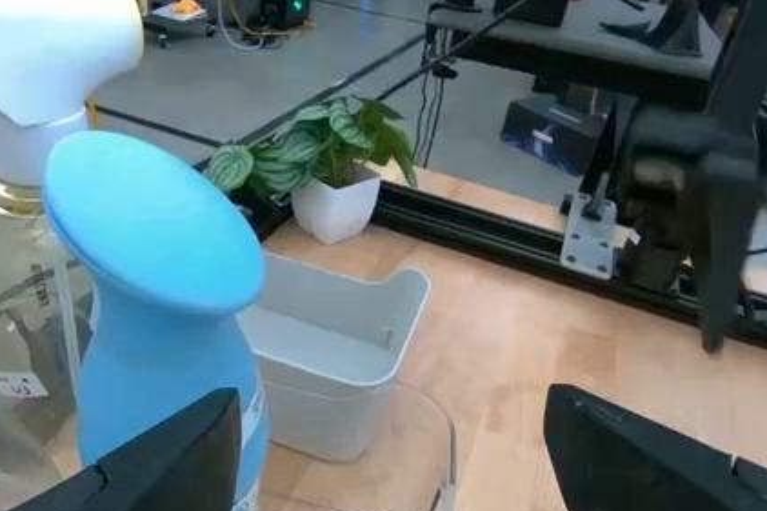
the blue-topped bottle @ x=153, y=242 side relative to gripper (left/right): left
wrist frame vert delta from the gripper's centerline to the blue-topped bottle @ x=153, y=242: up: 2.3 centimetres
camera range to the blue-topped bottle @ x=153, y=242: 13.0 centimetres
